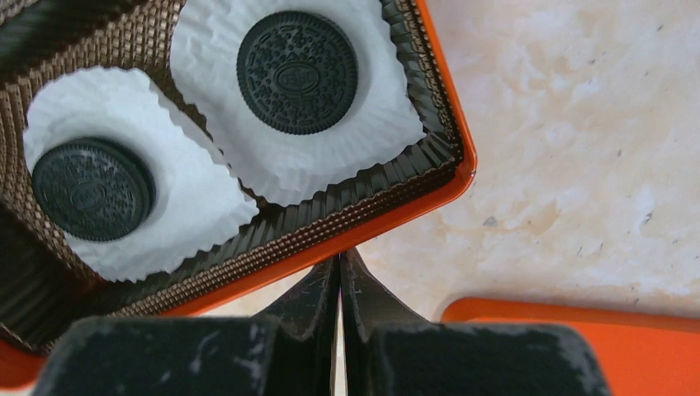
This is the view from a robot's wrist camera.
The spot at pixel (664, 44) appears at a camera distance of 6.0 inches.
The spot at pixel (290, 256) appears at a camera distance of 5.4 inches.
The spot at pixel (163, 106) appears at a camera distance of 5.8 inches.
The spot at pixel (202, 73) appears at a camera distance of 5.7 inches.
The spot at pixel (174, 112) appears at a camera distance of 5.8 inches.
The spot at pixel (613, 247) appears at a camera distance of 7.6 inches.
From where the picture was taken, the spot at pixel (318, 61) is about 5.3 inches away.
